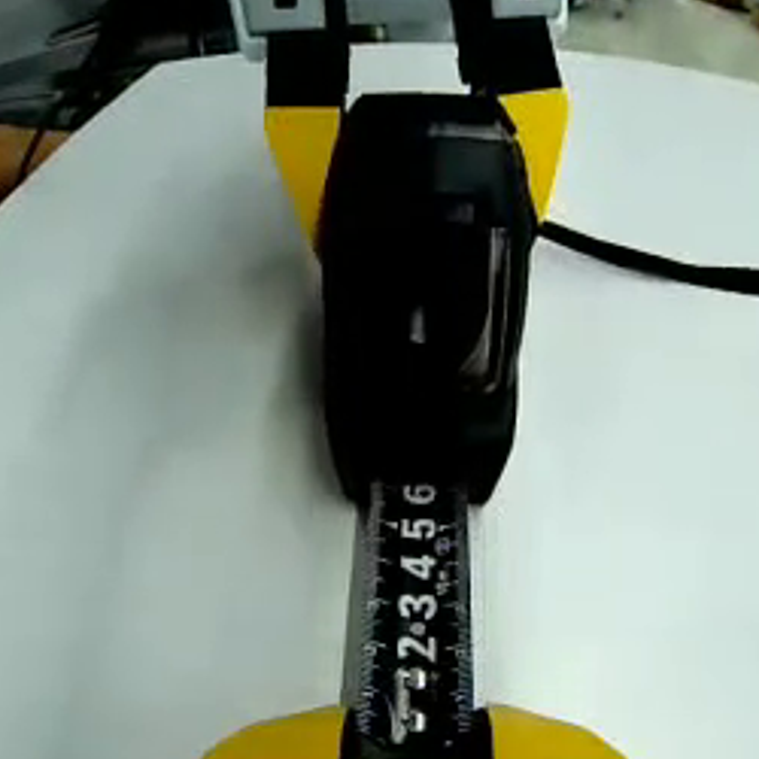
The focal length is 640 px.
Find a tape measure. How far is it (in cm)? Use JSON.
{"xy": [414, 669], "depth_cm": 12.1}
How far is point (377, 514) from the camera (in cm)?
14.7
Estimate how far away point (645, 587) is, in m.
0.15
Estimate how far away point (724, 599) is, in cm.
14.6
